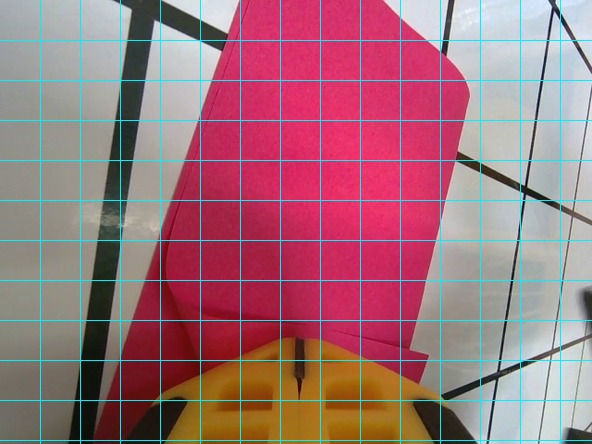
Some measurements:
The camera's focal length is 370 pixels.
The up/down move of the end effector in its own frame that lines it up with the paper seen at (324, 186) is 3.8 centimeters up.
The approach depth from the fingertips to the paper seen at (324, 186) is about 2.3 centimeters.
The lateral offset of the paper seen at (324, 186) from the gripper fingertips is 0.6 centimeters to the right.
